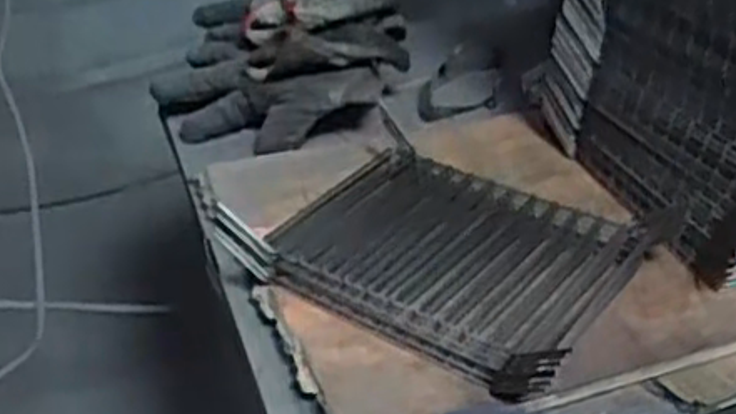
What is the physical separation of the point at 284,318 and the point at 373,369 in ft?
0.290

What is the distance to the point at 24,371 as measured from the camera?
1201 millimetres

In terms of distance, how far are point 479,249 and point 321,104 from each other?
0.250 m

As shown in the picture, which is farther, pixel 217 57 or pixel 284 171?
pixel 217 57

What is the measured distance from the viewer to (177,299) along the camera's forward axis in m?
1.230

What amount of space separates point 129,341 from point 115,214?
20.78 inches

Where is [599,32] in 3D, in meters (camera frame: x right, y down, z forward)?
(0.205, -0.154, 0.904)

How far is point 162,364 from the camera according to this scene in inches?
49.43

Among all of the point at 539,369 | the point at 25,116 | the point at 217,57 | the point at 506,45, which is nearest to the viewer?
the point at 539,369

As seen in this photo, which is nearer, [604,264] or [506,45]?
[604,264]

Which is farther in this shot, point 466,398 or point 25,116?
point 25,116

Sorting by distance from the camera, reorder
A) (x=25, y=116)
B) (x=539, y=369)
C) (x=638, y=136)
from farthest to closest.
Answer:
(x=25, y=116)
(x=638, y=136)
(x=539, y=369)

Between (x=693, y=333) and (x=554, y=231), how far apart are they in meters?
0.137

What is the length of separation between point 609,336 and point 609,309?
2.5cm

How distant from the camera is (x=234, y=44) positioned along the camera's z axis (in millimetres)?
1056

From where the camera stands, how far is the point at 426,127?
40.17 inches

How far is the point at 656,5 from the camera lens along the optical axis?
0.835 meters

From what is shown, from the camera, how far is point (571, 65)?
0.946m

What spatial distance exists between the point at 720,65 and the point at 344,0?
1.320 feet

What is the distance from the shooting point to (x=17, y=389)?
119.8 centimetres

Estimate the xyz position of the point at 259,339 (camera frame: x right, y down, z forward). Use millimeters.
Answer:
(-81, 100, 779)

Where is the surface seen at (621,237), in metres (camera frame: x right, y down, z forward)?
(0.205, 0.025, 0.820)

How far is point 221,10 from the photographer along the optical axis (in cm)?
105.6
